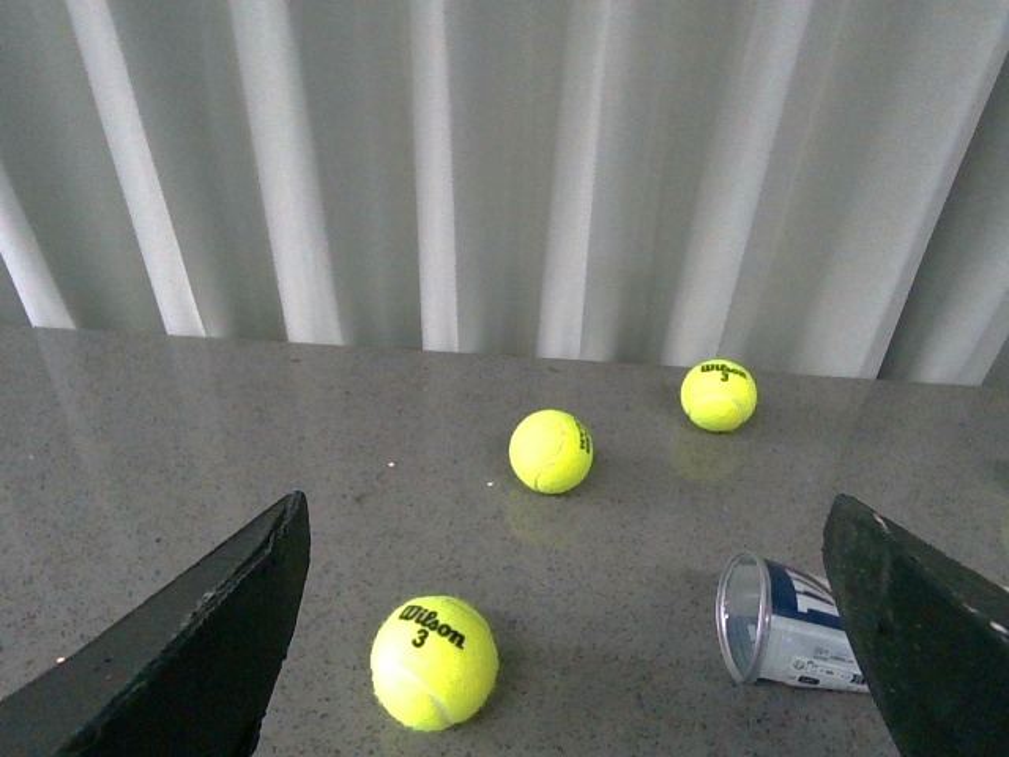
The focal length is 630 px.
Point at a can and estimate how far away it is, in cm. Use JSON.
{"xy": [779, 626], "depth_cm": 33.0}
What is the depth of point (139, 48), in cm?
54.5
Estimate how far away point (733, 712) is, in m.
0.362
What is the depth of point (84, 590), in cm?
40.6
